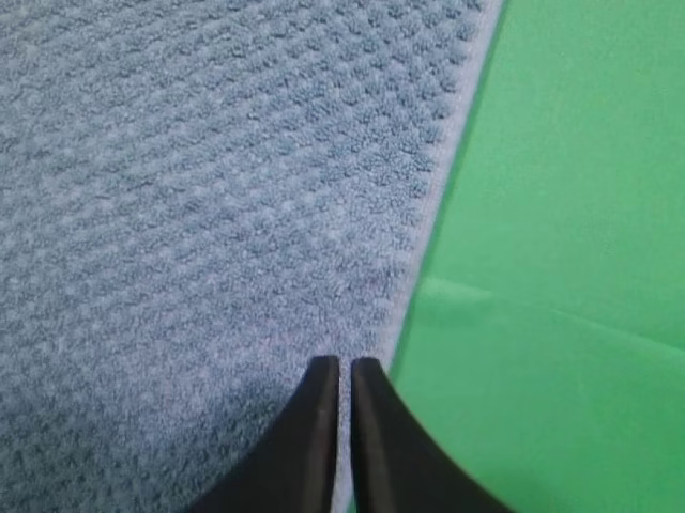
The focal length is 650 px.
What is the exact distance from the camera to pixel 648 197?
0.181m

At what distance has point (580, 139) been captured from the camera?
181mm

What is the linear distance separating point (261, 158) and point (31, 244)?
6.8 centimetres

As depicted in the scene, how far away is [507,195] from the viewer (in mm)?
181

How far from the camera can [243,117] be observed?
0.179 m

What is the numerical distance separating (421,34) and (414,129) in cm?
2.6

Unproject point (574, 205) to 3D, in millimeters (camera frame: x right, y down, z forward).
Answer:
(67, -19, 181)

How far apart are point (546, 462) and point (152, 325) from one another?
0.116 meters

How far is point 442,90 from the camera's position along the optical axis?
0.585 ft

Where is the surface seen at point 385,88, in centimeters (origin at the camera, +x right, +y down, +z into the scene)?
(1.5, -5.1, 17.9)

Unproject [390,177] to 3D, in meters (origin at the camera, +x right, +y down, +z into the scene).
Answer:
(0.016, -0.027, 0.178)

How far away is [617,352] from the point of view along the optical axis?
181 mm

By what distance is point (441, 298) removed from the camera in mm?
182

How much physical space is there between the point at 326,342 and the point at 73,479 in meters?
0.081

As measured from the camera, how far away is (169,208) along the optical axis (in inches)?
7.03

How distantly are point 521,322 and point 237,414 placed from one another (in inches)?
3.27

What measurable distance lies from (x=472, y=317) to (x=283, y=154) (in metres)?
0.070

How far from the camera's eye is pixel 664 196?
0.180 meters
